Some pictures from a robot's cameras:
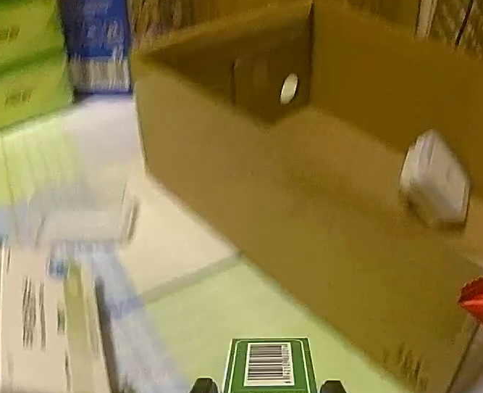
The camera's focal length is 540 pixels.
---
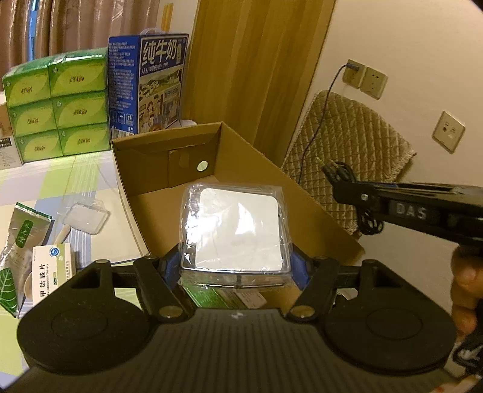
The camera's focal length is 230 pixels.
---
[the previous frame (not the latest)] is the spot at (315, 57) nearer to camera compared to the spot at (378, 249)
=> No.
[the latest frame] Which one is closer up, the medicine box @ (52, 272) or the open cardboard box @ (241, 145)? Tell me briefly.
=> The medicine box, by the look of it.
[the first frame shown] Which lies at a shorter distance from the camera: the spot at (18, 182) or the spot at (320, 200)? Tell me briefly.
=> Closer: the spot at (320, 200)
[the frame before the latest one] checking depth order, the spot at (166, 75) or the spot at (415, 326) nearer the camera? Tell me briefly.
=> The spot at (415, 326) is nearer.
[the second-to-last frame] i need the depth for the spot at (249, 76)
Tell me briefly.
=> It's roughly 51.2 centimeters from the lens.
